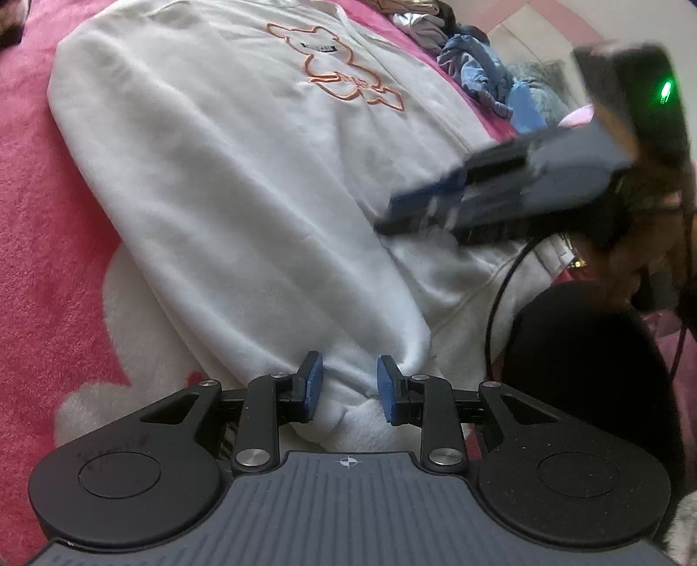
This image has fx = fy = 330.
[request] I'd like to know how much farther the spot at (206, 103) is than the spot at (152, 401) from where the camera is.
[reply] 5.7 cm
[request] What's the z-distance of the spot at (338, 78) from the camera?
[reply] 27.8 cm
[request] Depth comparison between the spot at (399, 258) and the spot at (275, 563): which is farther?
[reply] the spot at (399, 258)
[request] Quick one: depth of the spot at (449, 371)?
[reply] 20.3 cm
